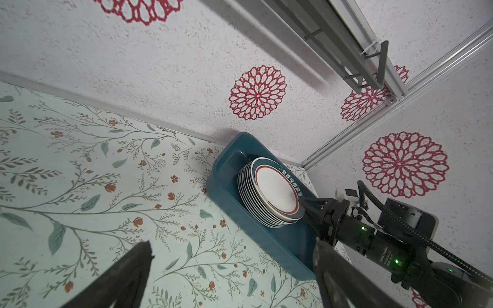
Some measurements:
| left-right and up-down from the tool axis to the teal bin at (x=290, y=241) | 6.4 inches right, then 12.7 inches down |
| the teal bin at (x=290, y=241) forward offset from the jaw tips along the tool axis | 9.9 inches |
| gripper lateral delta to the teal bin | 6.4 inches right |
